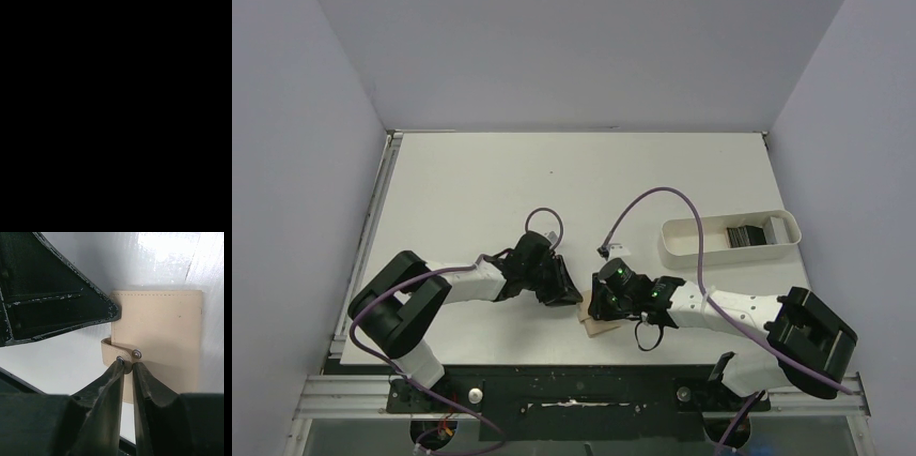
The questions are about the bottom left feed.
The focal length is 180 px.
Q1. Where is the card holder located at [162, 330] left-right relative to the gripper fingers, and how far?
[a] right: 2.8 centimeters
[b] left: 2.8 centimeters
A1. [a]

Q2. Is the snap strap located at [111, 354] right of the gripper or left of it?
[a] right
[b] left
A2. [b]

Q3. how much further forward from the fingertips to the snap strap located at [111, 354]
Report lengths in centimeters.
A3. 1.8 centimeters

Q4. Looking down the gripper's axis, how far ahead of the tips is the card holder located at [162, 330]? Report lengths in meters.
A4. 0.021 meters

